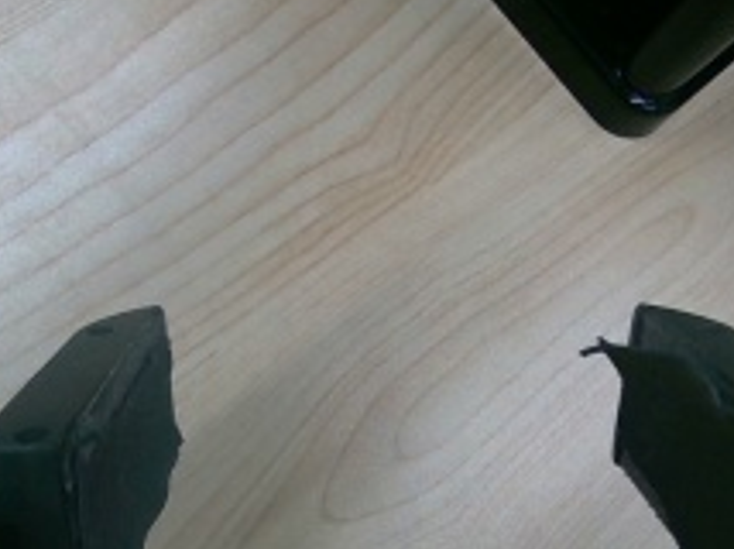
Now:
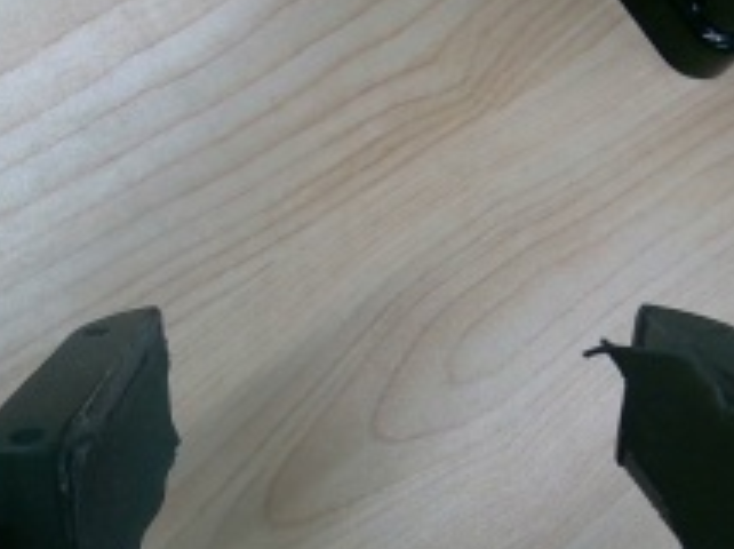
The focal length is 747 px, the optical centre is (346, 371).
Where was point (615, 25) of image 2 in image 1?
[544, 92]
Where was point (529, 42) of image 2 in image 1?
[461, 115]
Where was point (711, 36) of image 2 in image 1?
[638, 100]
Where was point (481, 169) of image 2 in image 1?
[419, 244]
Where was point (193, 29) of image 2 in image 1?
[127, 126]
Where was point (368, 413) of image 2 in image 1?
[318, 495]
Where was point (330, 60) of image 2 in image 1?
[264, 146]
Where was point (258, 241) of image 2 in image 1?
[201, 332]
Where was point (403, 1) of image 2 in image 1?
[333, 83]
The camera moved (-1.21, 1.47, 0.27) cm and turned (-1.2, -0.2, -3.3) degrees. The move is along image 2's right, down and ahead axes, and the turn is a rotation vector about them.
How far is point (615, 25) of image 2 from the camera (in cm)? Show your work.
Match in image 1: (544, 92)
Lens distortion: small
Corrected for the turn = (544, 92) rotated by (1.2, 0.2, 3.3) degrees = (565, 86)
Shift in y = 86 - 25 = 61 px
Pixels from centre = 86 - 371 = -285 px
Depth = (focal length * move down - pixels from centre * move ahead) / shift = (747 * 1.47 - (-285) * 0.27) / 61 = (1098.09 - (-76.95)) / 61 = 1175.04 / 61 = 19.3 cm
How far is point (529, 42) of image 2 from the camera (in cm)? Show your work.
Match in image 1: (461, 115)
Lens distortion: small
Corrected for the turn = (461, 115) rotated by (1.2, 0.2, 3.3) degrees = (480, 104)
Shift in y = 104 - 42 = 62 px
Pixels from centre = 104 - 371 = -267 px
Depth = (focal length * move down - pixels from centre * move ahead) / shift = (747 * 1.47 - (-267) * 0.27) / 62 = (1098.09 - (-72.09)) / 62 = 1170.18 / 62 = 18.9 cm
